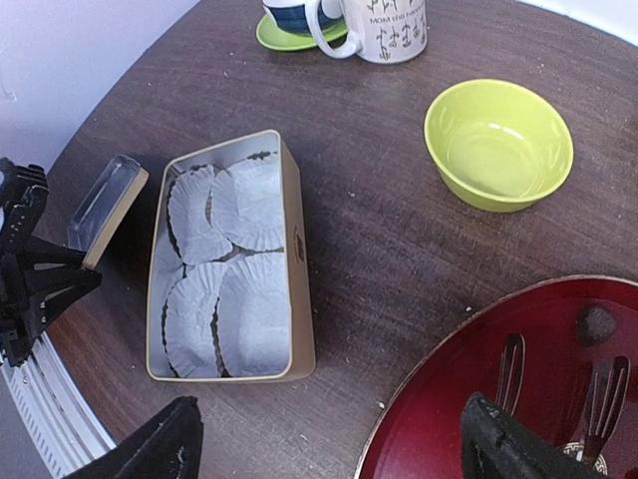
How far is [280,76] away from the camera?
367 mm

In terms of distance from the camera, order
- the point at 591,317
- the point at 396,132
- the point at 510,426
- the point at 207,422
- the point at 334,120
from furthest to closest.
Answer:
the point at 334,120, the point at 396,132, the point at 207,422, the point at 591,317, the point at 510,426

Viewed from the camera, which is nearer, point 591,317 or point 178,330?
point 591,317

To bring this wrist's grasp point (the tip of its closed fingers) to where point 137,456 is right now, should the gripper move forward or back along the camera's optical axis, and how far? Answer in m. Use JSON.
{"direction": "back", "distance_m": 0.035}

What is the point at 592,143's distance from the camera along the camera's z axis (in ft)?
0.787

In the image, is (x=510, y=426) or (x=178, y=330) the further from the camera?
(x=178, y=330)

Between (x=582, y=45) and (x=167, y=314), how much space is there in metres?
0.538

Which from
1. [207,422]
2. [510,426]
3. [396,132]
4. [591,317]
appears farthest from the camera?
[396,132]

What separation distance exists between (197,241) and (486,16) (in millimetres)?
434

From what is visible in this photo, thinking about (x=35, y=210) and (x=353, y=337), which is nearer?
(x=35, y=210)

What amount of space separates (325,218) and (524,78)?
10.16 inches

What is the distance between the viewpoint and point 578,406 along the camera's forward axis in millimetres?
167

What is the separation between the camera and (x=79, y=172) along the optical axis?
16.39 inches

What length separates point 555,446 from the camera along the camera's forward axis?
0.530 feet

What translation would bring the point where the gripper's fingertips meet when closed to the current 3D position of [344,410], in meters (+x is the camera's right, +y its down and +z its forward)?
(0.013, 0.067, 0.123)

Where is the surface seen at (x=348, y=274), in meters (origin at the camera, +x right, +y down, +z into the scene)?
(0.018, 0.029, 0.254)

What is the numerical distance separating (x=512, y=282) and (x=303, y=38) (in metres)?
0.364

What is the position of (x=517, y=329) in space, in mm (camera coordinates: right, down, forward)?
(134, 64, 202)

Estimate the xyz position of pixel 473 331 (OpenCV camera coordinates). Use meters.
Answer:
(0.098, 0.062, 0.202)

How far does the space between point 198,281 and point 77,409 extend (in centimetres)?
22.0

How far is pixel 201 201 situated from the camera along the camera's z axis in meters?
0.290

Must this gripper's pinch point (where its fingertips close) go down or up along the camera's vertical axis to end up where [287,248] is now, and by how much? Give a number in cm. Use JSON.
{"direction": "up", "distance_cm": 4.7}

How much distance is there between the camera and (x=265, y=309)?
0.832 ft

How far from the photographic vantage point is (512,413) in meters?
0.181

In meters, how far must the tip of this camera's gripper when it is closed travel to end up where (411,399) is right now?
0.135

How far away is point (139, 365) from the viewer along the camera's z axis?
267mm

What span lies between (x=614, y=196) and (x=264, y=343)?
12.58 inches
